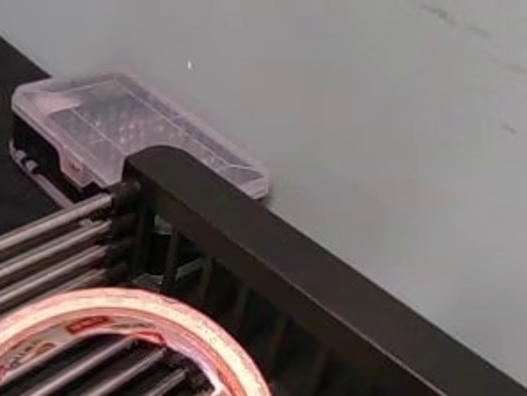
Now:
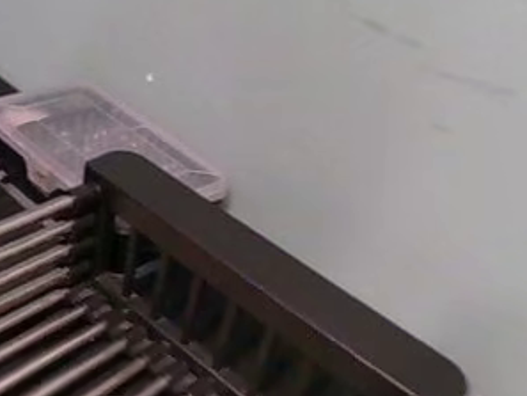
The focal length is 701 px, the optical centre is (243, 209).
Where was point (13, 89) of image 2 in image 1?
[44, 74]
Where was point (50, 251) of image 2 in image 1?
[86, 252]
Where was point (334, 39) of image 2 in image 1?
[396, 29]
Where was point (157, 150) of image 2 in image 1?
[196, 142]
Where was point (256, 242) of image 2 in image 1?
[310, 249]
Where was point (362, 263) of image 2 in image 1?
[416, 270]
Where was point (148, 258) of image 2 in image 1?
[189, 259]
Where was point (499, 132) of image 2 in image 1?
out of view
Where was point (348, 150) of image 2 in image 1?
[406, 149]
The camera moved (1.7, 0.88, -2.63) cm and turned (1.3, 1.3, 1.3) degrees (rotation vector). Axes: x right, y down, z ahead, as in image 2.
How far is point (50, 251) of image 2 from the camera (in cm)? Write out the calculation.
Match in image 1: (86, 252)
Lens distortion: small
Without the rotation = (86, 252) rotated by (-1.3, -1.3, -1.3) degrees = (70, 272)
Disparity in y = 272 - 251 = 21 px
Pixels from centre = 272 - 209 = 63 px
Depth = (focal length · move down - pixels from centre · move ahead) / disparity = (701 · 0.88 - 63 · (-2.63)) / 21 = (616.88 - (-165.69)) / 21 = 782.57 / 21 = 37.3 cm
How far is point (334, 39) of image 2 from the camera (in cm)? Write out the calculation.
Match in image 1: (396, 29)
Lens distortion: small
Without the rotation = (396, 29) rotated by (-1.3, -1.3, -1.3) degrees = (375, 43)
Disparity in x = 375 - 334 = 41 px
Pixels from centre = 375 - 243 = 132 px
Depth = (focal length · move right - pixels from centre · move ahead) / disparity = (701 · 1.7 - 132 · (-2.63)) / 41 = (1191.7 - (-347.16)) / 41 = 1538.86 / 41 = 37.5 cm
